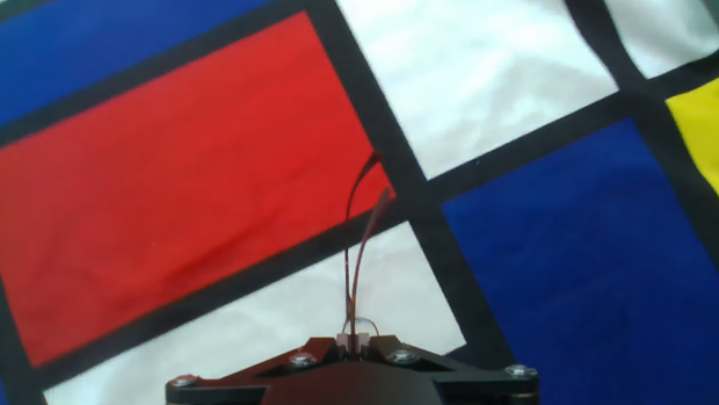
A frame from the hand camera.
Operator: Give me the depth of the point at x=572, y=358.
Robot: 36.9 cm
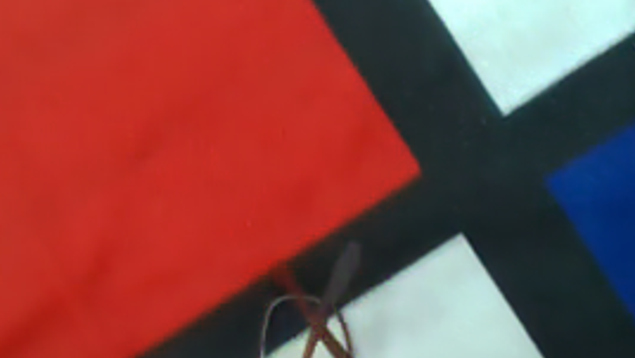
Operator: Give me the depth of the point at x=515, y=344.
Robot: 28.8 cm
